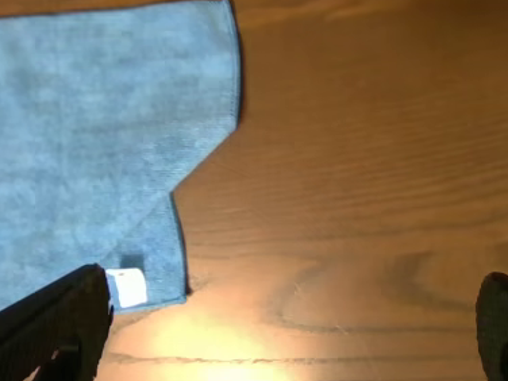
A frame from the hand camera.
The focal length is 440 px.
Measured at the fingertips, my distance to the blue cloth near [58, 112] is thirty-one centimetres.
The gap between the jaw tips and the tag is about twenty-eight centimetres.
